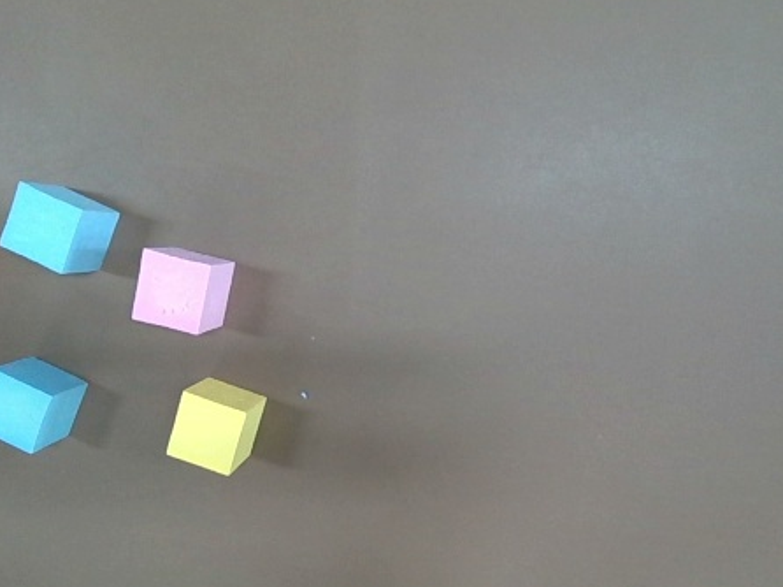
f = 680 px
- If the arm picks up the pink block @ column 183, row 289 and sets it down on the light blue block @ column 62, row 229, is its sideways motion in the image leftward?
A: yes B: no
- A
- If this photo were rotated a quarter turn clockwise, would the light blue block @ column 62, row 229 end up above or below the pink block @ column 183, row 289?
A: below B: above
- B
